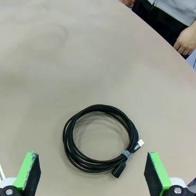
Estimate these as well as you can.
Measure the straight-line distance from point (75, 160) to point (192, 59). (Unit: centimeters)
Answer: around 204.7 centimeters
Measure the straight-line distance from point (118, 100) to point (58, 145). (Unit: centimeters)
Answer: around 17.9 centimeters
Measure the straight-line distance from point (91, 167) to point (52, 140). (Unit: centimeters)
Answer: around 10.0 centimeters
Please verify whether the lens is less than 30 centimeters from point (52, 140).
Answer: no
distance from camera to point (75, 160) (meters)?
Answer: around 0.352 meters
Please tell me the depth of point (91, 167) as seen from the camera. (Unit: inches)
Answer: around 13.7 inches
